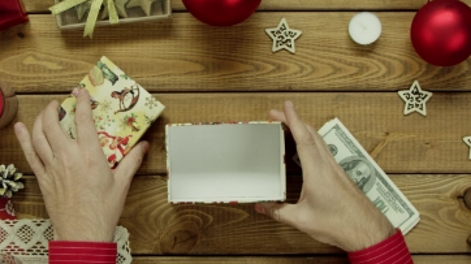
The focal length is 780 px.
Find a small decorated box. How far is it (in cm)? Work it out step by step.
Pixel: (225, 163)
Endpoints: (168, 163), (284, 163)
Apparent size = 284 − 168 = 116 px
True size ≈ 12.6 cm
Distance from the camera = focal length × true size / apparent size = 780 × 12.6 / 116 = 84.7 cm
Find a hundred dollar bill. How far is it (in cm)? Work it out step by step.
Pixel: (368, 176)
Endpoints: (324, 125), (413, 226)
Apparent size = √((413 − 324)² + (226 − 125)²) = 135 px
True size ≈ 15.3 cm
Distance from the camera = focal length × true size / apparent size = 780 × 15.3 / 135 = 88.4 cm
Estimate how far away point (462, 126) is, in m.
0.898
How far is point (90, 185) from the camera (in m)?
0.831
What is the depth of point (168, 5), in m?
0.873
